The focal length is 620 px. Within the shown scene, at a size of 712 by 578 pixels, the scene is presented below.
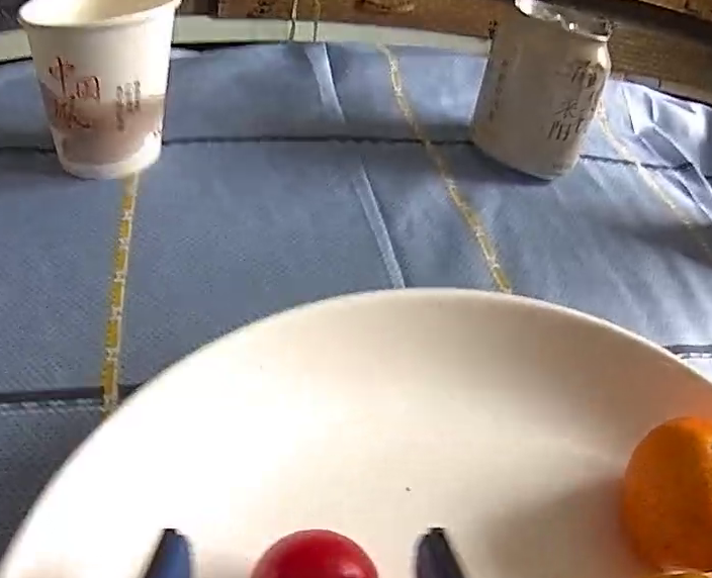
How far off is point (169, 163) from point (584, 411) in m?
0.220

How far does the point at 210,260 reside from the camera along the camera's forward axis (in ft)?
0.803

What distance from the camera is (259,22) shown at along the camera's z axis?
1.067 meters

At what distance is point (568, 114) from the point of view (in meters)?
0.310

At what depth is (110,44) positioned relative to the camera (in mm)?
233

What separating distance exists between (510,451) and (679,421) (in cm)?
5.4

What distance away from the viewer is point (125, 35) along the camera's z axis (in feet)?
0.770

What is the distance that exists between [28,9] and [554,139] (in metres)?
0.269

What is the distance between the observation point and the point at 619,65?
118.0 cm

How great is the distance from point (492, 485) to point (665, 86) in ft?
4.517

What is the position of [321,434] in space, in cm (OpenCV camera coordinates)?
(-1.0, 4.0, 16.9)

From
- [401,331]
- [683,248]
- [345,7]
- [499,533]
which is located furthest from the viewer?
[345,7]

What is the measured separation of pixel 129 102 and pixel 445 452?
20.0 centimetres

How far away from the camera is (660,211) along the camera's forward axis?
347 mm

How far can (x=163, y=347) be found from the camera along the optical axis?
20.6 cm

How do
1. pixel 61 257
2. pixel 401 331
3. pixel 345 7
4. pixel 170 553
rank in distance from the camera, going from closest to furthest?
pixel 170 553 → pixel 401 331 → pixel 61 257 → pixel 345 7

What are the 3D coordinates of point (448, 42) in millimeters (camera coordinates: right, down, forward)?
(191, -503, 1186)

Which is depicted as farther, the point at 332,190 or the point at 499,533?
the point at 332,190

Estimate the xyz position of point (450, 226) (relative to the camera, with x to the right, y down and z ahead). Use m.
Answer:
(0.044, -0.029, 0.287)

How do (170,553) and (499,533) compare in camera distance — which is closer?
(170,553)

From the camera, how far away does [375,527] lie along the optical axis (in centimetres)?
16.0

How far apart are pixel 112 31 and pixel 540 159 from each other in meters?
0.224

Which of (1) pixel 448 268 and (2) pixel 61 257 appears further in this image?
(1) pixel 448 268
